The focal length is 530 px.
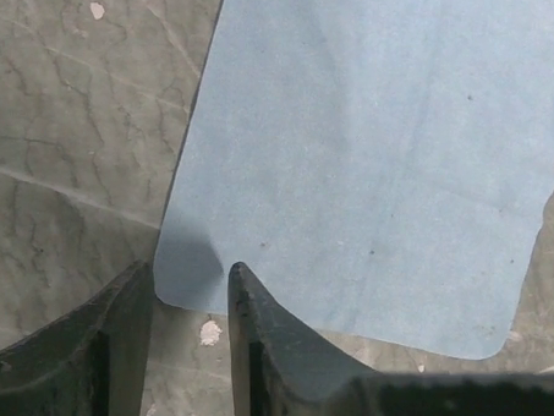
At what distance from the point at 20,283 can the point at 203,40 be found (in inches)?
3.35

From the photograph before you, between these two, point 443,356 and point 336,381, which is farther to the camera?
point 443,356

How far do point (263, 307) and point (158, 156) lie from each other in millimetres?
63

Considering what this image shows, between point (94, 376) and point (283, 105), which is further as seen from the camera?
point (283, 105)

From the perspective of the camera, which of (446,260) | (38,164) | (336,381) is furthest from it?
(446,260)

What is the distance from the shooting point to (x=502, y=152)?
0.643 feet

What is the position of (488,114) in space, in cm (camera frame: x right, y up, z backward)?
(7.2, 3.2, -19.2)

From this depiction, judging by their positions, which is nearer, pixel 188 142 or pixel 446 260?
pixel 188 142

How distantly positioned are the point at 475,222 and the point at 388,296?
42mm

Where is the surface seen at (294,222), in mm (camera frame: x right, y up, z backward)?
(5, -4, -167)

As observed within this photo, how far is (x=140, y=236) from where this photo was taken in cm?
14.8

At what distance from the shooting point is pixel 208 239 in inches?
6.15

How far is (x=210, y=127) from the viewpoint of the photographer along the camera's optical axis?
0.153 meters

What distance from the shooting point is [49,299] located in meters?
0.140

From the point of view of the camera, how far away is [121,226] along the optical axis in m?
0.146

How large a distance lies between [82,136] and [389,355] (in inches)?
4.90

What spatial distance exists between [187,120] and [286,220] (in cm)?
4.4

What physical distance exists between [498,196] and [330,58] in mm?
81

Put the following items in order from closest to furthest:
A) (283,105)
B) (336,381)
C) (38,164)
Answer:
(336,381), (38,164), (283,105)

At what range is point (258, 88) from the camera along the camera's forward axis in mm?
157

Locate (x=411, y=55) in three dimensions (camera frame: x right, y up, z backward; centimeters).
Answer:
(4.3, 4.9, -17.7)

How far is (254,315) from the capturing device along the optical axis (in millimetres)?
100

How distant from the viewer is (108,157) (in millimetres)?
142
